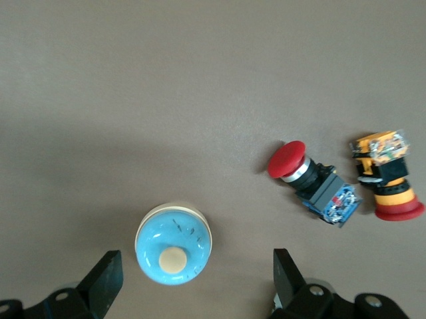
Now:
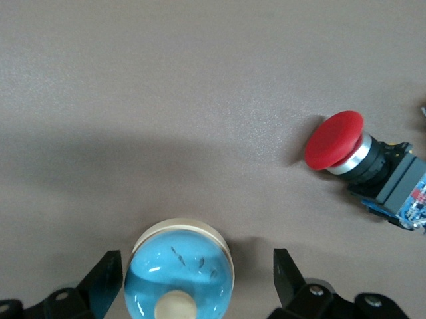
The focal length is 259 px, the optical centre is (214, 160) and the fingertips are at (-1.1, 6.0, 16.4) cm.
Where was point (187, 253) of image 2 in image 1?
[183, 224]
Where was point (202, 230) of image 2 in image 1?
[193, 212]
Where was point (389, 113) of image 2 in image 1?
[328, 144]
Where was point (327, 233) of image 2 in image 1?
[278, 223]
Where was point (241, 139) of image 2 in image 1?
[225, 152]
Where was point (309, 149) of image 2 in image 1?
[271, 163]
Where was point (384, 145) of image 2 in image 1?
[320, 166]
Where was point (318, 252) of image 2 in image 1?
[271, 236]
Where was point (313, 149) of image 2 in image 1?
[274, 163]
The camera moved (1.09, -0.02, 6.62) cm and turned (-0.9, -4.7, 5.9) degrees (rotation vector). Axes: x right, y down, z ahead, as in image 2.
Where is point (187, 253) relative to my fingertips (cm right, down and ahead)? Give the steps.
Match in image 1: (183, 224)
Lens distortion: small
Corrected for the turn = (183, 224) rotated by (0.9, 4.7, -5.9) degrees = (211, 221)
Disparity in y = 221 - 253 = -32 px
Pixels from centre = 221 - 160 = 61 px
Depth = (focal length * move down - pixels from centre * move ahead) / disparity = (259 * (-0.02) - 61 * 6.62) / (-32) = (-5.18 - 403.82) / (-32) = -409 / (-32) = 12.8 cm
Right of the camera = (x - centre x) * depth / focal length = (187 - 214) * 12.8 / 259 = -1.3 cm
Down from the camera = (y - centre y) * depth / focal length = (253 - 160) * 12.8 / 259 = 4.6 cm
From the fingertips = (right, down, depth) - fingertips = (-1.3, 4.6, 12.8) - (-1.1, 6.0, 16.4) = (-0.2, -1.4, -3.6) cm
Between the fingers? maybe
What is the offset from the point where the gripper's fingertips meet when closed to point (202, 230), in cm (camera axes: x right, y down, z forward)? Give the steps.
Match in image 1: (193, 212)
Lens distortion: small
Corrected for the turn = (193, 212) rotated by (0.9, 4.7, -5.9) degrees = (219, 208)
Disparity in y = 208 - 230 = -22 px
Pixels from centre = 208 - 160 = 48 px
Depth = (focal length * move down - pixels from centre * move ahead) / disparity = (259 * (-0.02) - 48 * 6.62) / (-22) = (-5.18 - 317.76) / (-22) = -322.94 / (-22) = 14.7 cm
Right of the camera = (x - centre x) * depth / focal length = (202 - 214) * 14.7 / 259 = -0.7 cm
Down from the camera = (y - centre y) * depth / focal length = (230 - 160) * 14.7 / 259 = 4.0 cm
From the fingertips = (right, down, depth) - fingertips = (-0.7, 4.0, 14.7) - (-1.1, 6.0, 16.4) = (0.4, -2.0, -1.7) cm
Between the fingers? no
